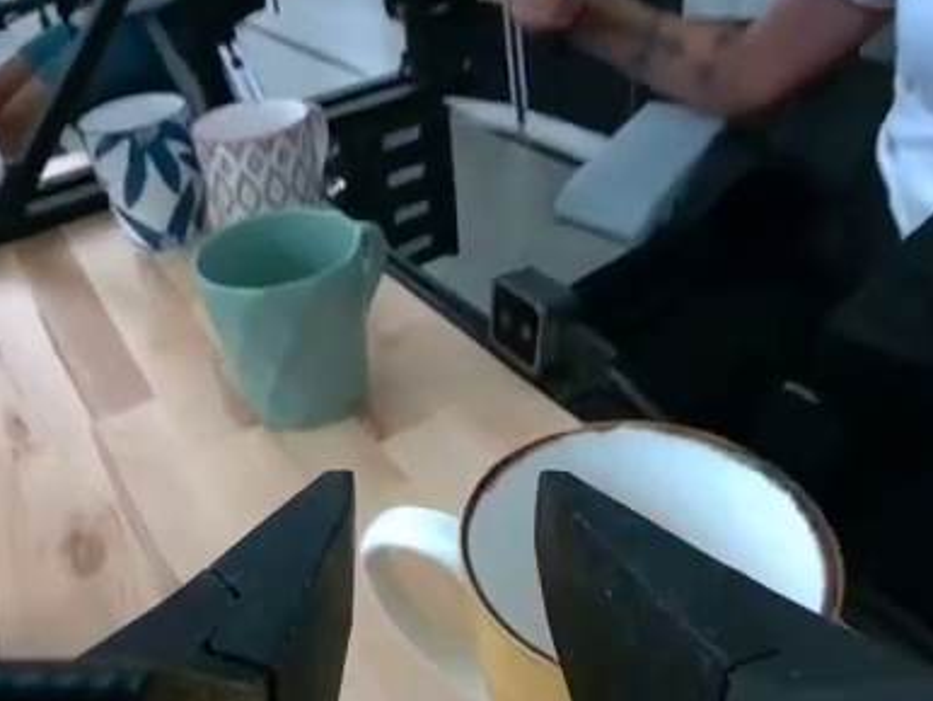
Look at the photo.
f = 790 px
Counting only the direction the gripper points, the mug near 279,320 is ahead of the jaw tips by 27.2 centimeters.
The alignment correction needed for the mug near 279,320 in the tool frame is 6.3 centimeters left and 5.2 centimeters down.
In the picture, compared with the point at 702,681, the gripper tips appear higher.
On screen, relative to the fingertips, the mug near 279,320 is higher.
